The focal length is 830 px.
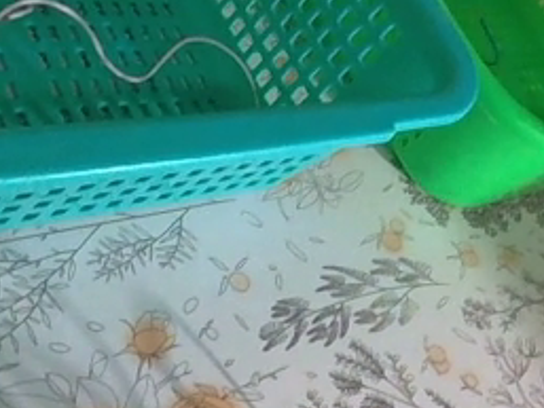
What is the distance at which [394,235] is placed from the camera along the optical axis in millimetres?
403

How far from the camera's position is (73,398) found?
0.292 meters

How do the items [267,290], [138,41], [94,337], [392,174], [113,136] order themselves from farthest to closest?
[392,174] → [138,41] → [267,290] → [94,337] → [113,136]

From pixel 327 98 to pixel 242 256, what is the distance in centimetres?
8.0

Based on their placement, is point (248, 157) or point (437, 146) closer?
point (248, 157)

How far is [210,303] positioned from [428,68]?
128mm

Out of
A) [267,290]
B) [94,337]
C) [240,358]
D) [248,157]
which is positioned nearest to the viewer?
[248,157]

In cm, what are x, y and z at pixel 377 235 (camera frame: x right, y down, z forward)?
(5.2, 1.5, 39.8)

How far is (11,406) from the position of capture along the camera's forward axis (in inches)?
11.09

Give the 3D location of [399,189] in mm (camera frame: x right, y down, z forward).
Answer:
(66, -8, 423)

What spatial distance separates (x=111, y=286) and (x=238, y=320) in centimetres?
5.2

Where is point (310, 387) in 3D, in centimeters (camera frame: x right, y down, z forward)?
(1.6, 7.5, 33.5)

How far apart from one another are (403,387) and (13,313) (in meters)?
0.163

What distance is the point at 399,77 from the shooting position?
33.4cm

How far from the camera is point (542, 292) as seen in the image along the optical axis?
42.9cm

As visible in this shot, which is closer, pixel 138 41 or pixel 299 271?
pixel 299 271

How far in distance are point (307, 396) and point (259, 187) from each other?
94 millimetres

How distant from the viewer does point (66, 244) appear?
0.324m

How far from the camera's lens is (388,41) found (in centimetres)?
34.2

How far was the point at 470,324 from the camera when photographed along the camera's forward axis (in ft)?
1.289

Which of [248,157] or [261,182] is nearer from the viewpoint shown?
[248,157]

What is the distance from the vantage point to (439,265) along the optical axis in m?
0.405

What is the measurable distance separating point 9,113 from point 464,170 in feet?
0.674
